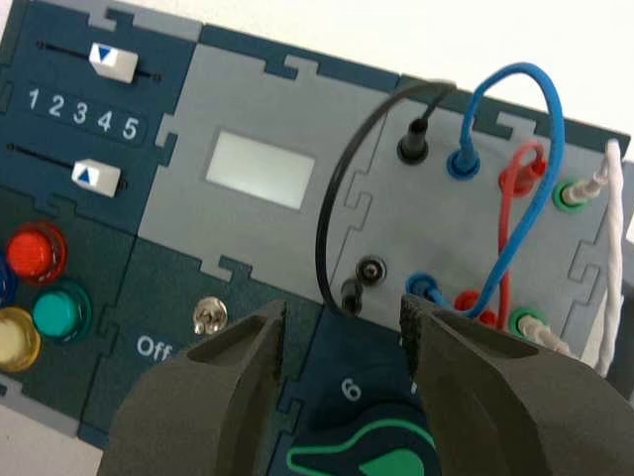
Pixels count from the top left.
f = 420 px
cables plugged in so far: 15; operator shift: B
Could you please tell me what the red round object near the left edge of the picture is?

A red push button

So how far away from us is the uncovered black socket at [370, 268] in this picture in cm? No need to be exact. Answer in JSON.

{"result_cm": 19}

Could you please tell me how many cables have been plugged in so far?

15 cables

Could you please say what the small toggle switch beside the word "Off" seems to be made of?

It seems to be made of shiny metal.

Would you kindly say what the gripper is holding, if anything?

Nothing that can be seen

